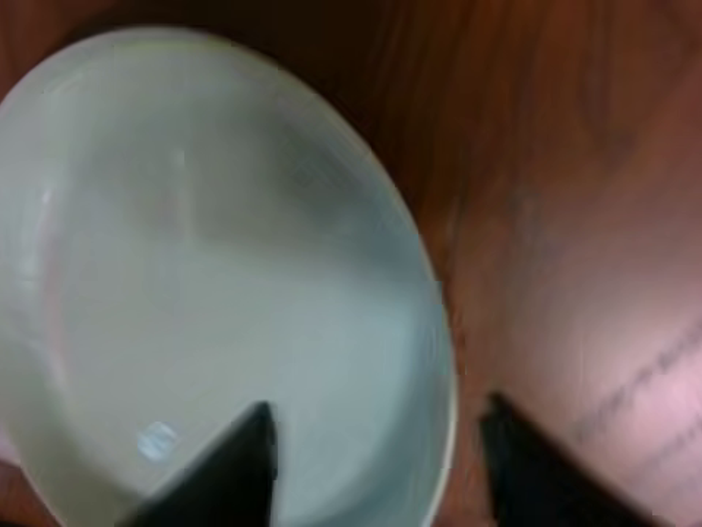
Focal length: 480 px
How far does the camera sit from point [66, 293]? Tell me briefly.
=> Maybe 20.7 cm.
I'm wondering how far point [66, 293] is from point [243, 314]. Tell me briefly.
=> Looks like 8.6 cm.
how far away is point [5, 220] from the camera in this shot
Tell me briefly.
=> About 19.2 cm from the camera.
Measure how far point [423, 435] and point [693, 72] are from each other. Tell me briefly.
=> Close to 13.7 cm.
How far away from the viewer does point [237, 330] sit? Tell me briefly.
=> Approximately 18.5 cm.
